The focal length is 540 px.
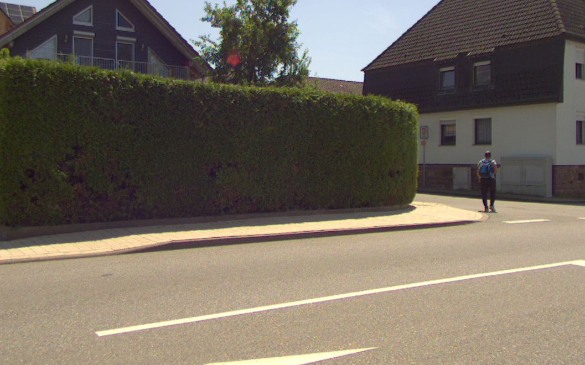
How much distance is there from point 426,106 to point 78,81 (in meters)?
23.7

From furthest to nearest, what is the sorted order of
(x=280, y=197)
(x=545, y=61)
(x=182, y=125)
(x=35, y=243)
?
(x=545, y=61) > (x=280, y=197) > (x=182, y=125) > (x=35, y=243)

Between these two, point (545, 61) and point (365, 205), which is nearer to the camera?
point (365, 205)

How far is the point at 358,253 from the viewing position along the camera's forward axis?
820 centimetres

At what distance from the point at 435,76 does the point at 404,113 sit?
612 inches

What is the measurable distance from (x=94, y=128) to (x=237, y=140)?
2999mm

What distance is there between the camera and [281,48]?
20.6m

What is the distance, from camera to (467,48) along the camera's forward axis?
28.1 metres

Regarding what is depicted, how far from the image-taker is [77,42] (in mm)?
21976

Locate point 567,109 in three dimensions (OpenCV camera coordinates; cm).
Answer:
(1218, -320, 2642)

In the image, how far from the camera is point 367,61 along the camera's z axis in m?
33.5

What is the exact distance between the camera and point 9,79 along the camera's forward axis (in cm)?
807

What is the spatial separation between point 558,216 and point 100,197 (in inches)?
435

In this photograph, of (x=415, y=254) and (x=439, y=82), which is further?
(x=439, y=82)

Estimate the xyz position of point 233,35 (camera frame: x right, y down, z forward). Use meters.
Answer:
(-2.23, -5.30, 20.05)

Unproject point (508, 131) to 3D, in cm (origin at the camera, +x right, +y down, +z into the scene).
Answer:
(989, -231, 2699)

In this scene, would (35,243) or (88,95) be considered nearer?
(35,243)

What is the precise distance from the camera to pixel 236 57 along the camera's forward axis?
1977cm

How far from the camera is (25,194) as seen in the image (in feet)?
27.4

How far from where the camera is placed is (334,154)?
1274 centimetres

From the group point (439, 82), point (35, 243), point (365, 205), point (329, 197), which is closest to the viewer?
point (35, 243)

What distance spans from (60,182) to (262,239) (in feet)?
11.6

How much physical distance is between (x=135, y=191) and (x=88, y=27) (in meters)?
15.4
